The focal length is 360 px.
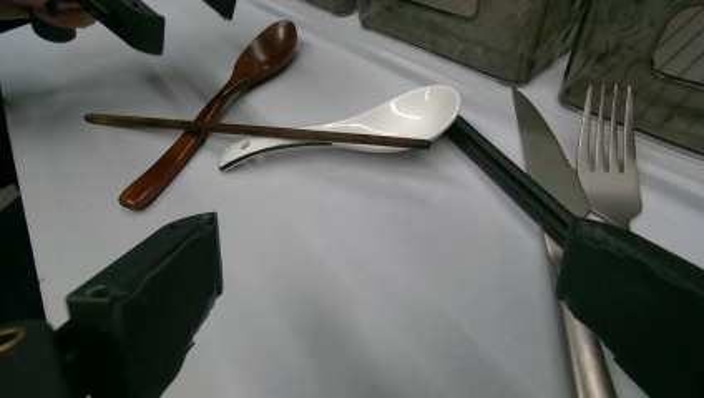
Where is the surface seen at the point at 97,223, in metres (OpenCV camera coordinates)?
(-0.137, 0.013, 0.193)

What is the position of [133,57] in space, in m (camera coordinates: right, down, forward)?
(-0.198, -0.129, 0.326)

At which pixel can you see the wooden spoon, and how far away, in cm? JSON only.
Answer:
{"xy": [215, 108], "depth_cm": 23.0}

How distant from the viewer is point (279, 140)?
19.5cm

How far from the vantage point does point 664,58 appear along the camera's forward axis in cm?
15.0

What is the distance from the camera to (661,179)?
15.7 cm

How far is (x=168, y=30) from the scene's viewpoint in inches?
13.99

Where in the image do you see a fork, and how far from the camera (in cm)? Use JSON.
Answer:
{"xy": [610, 165], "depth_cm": 16.2}

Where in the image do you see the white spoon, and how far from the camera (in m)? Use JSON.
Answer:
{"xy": [372, 120], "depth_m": 0.196}

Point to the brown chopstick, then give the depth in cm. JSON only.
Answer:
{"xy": [249, 130], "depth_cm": 20.5}

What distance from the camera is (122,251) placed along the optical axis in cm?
17.7

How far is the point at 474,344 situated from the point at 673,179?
11.8cm

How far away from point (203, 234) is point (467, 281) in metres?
0.104

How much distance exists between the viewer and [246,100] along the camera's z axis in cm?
25.0

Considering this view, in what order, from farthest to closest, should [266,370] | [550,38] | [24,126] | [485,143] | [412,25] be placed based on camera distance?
[24,126], [412,25], [550,38], [485,143], [266,370]

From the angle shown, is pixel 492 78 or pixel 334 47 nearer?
pixel 492 78

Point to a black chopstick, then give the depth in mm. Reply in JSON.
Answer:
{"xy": [507, 179], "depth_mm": 164}

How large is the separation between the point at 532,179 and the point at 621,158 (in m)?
0.045

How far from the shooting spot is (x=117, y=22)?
6.92 inches

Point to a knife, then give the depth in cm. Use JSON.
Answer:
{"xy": [548, 174], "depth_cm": 16.5}

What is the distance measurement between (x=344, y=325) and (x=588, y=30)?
17.2 centimetres

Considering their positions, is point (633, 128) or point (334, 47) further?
point (334, 47)

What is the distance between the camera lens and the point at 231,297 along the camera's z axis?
15.2 centimetres
